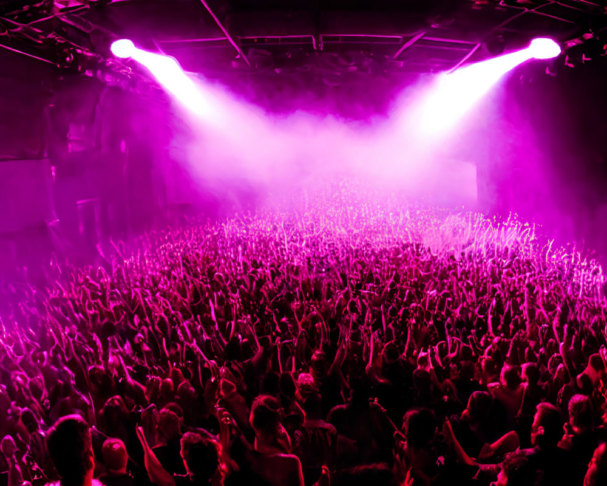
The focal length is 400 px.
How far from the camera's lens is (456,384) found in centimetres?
236

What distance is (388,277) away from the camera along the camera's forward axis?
4.66 metres

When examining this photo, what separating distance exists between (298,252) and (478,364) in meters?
3.84

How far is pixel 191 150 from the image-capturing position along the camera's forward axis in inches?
360

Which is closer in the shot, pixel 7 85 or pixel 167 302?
pixel 167 302

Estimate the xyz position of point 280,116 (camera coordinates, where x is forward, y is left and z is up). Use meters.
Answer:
(8.64, 0.49, 2.71)

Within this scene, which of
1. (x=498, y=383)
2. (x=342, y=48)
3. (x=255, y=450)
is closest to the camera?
(x=255, y=450)

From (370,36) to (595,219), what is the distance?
4070 millimetres

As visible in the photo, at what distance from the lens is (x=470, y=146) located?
317 inches

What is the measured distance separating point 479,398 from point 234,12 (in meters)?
4.56

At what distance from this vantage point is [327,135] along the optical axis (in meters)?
8.65

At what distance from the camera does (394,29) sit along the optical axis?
15.7ft

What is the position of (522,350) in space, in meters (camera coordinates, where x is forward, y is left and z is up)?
(2.64, -1.43, -0.70)

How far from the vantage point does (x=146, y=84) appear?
7148 millimetres

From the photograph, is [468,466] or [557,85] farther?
[557,85]

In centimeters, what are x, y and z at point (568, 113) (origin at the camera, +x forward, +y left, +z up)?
(608, -399, 194)

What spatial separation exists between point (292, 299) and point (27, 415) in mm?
2323

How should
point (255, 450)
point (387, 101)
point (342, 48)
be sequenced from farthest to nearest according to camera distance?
1. point (387, 101)
2. point (342, 48)
3. point (255, 450)

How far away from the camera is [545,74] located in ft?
20.3

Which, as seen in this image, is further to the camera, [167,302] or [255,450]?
[167,302]

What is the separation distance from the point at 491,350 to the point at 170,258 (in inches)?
209

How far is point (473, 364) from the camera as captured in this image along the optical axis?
93.4 inches

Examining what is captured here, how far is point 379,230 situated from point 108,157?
548 centimetres
